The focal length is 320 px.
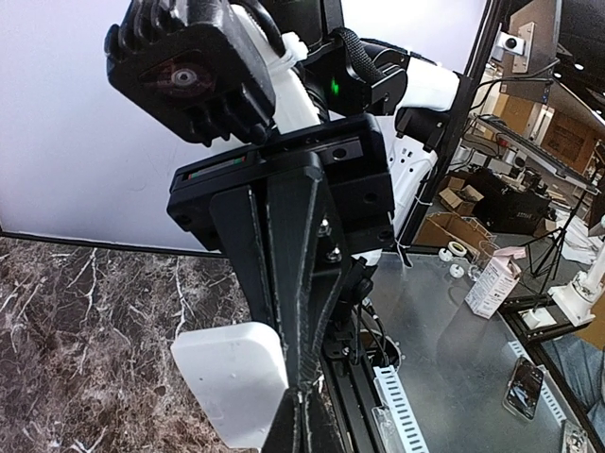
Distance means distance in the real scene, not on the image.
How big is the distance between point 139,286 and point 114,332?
108mm

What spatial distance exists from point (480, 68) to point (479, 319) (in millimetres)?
553

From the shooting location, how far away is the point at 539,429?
1.310ft

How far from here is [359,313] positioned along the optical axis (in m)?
0.569

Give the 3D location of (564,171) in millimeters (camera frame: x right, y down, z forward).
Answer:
(530, -111, 476)

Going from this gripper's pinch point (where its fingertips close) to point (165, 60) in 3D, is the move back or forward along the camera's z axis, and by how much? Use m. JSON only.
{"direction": "back", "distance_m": 0.021}

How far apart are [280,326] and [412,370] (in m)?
0.489

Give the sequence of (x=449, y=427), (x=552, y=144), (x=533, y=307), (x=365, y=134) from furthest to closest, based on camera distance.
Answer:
(x=552, y=144), (x=533, y=307), (x=449, y=427), (x=365, y=134)

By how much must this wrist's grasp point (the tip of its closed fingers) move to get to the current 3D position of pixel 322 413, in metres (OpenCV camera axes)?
(0.005, -0.006, -0.019)

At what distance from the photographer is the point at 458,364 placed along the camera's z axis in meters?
0.520

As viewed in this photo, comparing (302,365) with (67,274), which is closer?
(302,365)

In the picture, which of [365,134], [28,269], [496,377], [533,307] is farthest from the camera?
[533,307]

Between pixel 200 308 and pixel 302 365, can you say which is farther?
pixel 200 308

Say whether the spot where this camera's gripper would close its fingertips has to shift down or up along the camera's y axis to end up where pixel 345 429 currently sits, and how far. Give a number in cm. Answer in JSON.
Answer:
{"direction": "down", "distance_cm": 22.6}

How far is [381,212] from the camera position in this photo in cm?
15.4

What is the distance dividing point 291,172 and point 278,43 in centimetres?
4.8

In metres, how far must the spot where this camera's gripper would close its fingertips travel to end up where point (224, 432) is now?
0.042

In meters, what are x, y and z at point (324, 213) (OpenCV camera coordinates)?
(0.012, -0.006, 0.127)

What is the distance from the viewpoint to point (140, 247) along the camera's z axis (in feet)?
2.048

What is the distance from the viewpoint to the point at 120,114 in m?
0.506

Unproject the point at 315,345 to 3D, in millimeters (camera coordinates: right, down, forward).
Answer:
(8, 46, 120)

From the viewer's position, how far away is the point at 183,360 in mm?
101

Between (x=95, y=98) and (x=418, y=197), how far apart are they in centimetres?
70.9

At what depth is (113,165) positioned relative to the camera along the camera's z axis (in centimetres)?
55.7

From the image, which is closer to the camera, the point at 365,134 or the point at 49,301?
the point at 365,134

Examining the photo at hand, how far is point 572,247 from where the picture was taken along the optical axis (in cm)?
270.6

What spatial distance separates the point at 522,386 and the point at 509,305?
0.828 ft
